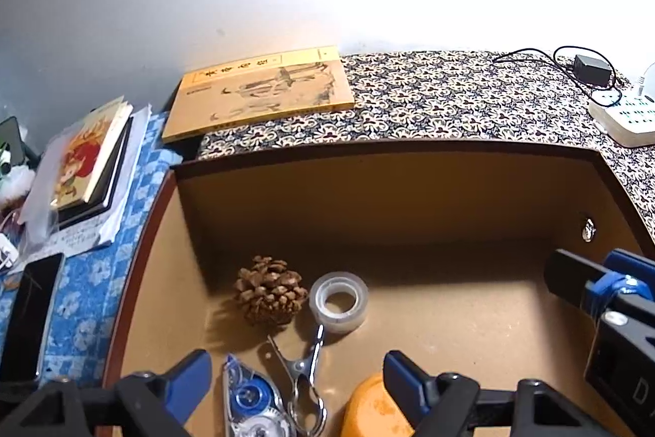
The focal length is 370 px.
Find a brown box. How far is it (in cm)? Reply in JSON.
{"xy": [153, 283], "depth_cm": 20.7}
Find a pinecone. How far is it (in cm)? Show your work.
Location: (271, 291)
Edges: (241, 269), (294, 316)
Apparent size = sqrt((294 - 241)^2 + (316 - 269)^2) = 71 px
Physical size ≈ 4.9 cm
Depth = focal length * physical size / apparent size = 370 * 4.9 / 71 = 25.5 cm
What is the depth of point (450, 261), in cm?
28.2
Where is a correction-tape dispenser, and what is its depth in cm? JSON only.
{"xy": [254, 414], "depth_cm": 22.6}
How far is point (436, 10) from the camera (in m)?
0.45
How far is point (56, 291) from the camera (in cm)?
33.7
